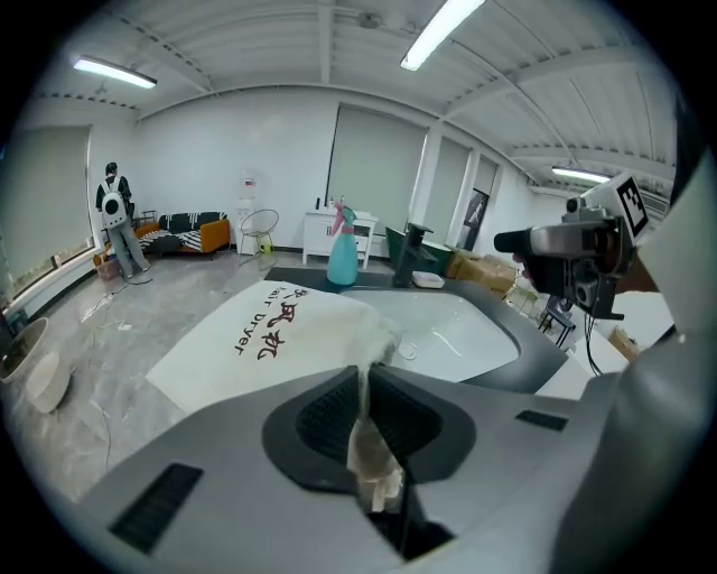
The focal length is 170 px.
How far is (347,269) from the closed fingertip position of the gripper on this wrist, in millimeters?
333

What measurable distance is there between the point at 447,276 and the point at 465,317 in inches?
108.17

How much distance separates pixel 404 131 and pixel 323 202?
1883 millimetres

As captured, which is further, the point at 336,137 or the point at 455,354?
the point at 336,137

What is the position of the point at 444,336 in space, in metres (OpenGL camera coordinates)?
(0.186, -0.111, -0.337)

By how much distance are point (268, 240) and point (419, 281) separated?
276.7cm

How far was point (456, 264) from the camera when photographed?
267.8 centimetres

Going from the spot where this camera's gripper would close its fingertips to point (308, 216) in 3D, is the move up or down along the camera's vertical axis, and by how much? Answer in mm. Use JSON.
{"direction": "up", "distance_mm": 971}

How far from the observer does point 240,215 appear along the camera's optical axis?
2085 millimetres

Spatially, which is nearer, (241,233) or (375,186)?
(241,233)

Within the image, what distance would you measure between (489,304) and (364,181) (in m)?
2.740

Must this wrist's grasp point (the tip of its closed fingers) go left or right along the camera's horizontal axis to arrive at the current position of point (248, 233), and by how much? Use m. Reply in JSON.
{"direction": "left", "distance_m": 1.507}

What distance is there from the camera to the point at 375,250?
300.2 cm

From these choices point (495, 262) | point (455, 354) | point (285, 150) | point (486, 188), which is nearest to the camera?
point (455, 354)

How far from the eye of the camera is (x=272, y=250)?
2674 mm

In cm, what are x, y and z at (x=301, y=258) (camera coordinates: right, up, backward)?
(-90.8, 44.1, -258.4)

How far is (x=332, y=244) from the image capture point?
7.706 ft

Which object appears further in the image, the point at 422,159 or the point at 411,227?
the point at 422,159

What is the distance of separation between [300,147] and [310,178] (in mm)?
516

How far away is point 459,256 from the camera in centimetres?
261.5

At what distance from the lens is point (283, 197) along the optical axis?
91.76 inches

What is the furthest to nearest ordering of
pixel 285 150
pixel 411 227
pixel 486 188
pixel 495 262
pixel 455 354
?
pixel 486 188 → pixel 495 262 → pixel 285 150 → pixel 411 227 → pixel 455 354

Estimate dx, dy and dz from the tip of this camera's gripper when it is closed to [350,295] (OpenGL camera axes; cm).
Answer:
(-3.0, 3.1, -30.1)

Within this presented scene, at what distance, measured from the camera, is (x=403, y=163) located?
247.2 cm

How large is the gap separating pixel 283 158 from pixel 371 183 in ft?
4.727

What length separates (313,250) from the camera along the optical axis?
7.658ft

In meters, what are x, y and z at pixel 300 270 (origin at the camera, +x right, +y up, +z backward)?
(-0.170, 0.045, -0.476)
